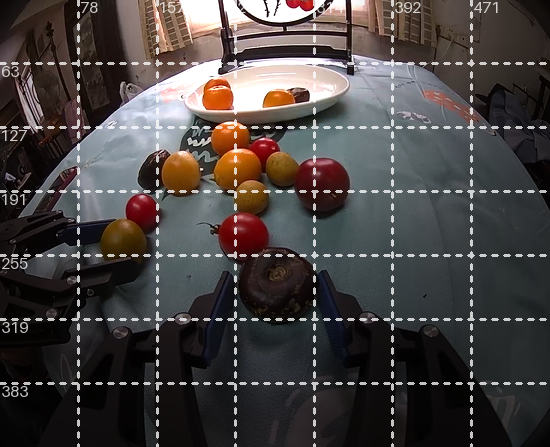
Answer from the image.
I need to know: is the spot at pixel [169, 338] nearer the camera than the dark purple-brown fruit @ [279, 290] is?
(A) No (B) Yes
B
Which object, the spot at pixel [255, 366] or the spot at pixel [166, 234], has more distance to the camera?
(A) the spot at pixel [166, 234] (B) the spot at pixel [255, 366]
A
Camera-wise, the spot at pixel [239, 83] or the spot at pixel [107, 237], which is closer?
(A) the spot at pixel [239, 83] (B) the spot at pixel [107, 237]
B
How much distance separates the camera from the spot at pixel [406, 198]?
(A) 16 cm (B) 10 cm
A
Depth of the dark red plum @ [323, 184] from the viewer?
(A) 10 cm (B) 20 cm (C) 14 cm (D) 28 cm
C
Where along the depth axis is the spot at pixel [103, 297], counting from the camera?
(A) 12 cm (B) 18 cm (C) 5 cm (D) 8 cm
A
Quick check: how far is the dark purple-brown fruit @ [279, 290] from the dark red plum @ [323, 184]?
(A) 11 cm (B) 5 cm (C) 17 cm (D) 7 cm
D
